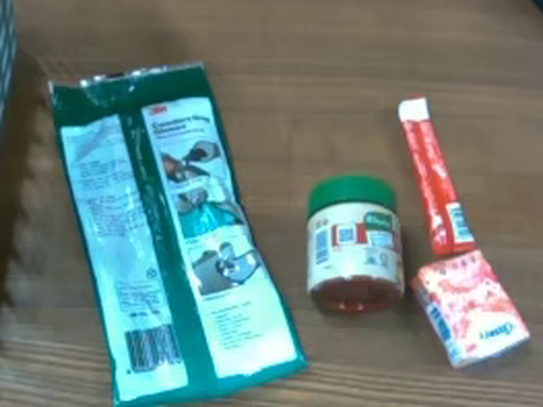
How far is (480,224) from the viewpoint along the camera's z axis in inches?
22.49

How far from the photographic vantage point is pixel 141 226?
1.669 ft

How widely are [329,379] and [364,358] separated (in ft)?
0.104

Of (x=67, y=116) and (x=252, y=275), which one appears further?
(x=67, y=116)

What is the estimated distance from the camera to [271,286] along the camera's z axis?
49.6 cm

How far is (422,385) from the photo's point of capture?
1.616 feet

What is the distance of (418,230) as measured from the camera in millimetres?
559

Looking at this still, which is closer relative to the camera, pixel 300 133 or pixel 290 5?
pixel 300 133

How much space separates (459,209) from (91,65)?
1.121ft

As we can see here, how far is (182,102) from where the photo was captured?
0.574 meters

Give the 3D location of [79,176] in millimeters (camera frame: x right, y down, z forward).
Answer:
(-156, -22, 530)

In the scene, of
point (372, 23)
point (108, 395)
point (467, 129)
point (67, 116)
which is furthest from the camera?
point (372, 23)

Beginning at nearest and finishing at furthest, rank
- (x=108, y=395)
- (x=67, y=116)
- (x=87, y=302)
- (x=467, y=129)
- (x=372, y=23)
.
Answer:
1. (x=108, y=395)
2. (x=87, y=302)
3. (x=67, y=116)
4. (x=467, y=129)
5. (x=372, y=23)

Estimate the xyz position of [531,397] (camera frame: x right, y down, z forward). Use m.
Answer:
(0.186, 0.141, 0.501)

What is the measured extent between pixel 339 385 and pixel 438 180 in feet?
0.634

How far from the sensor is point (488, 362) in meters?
0.510

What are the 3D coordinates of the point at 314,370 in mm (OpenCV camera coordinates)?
(30, 122, 487)

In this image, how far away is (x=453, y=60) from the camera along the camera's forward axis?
660 millimetres

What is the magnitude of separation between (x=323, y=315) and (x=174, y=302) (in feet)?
0.372

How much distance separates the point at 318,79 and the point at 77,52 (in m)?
0.222

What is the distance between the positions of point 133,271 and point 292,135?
0.628ft

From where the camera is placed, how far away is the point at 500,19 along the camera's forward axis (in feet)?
2.283

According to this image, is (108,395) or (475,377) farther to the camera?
(475,377)
